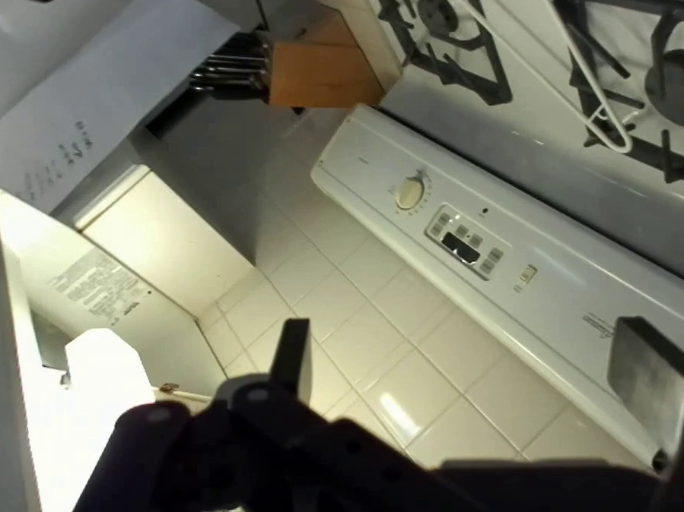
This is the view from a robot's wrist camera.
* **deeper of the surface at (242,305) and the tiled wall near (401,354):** surface at (242,305)
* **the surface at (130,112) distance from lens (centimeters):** 99.5
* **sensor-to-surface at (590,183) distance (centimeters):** 70.4
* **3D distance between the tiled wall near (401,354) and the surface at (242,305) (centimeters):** 35.6
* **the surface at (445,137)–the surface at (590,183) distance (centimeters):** 27.0
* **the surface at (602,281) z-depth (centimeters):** 61.3
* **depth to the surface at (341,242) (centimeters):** 101.9
